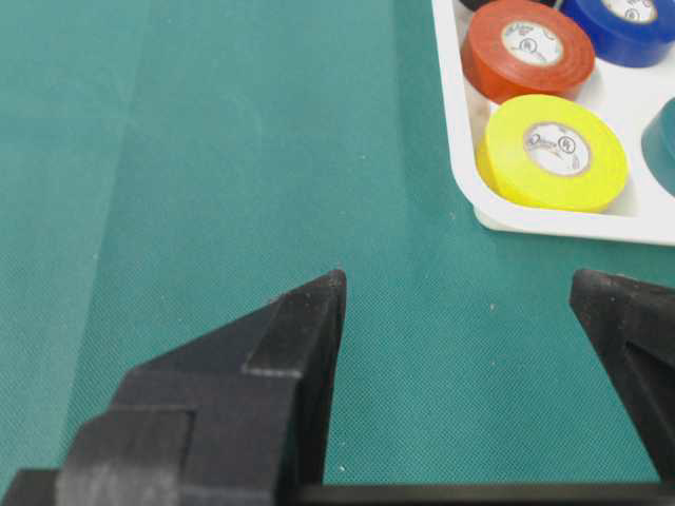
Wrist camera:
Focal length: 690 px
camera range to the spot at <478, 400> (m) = 0.293
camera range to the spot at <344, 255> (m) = 0.321
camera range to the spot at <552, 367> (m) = 0.307
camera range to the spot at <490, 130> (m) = 0.349
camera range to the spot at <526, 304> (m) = 0.322
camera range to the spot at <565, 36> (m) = 0.396
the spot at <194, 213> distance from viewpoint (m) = 0.320
